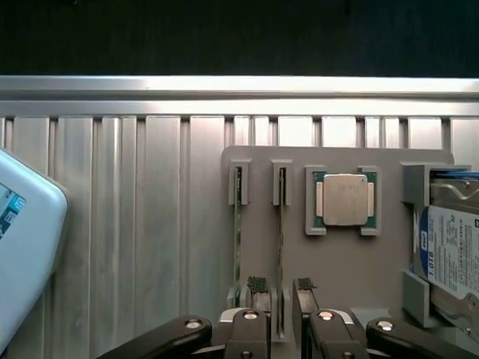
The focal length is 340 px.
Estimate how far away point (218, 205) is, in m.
0.300
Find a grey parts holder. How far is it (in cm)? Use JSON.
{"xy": [354, 264], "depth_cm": 29.4}
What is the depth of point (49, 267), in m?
0.264
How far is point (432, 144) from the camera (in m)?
0.307
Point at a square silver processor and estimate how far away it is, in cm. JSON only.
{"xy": [345, 190], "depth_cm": 28.3}
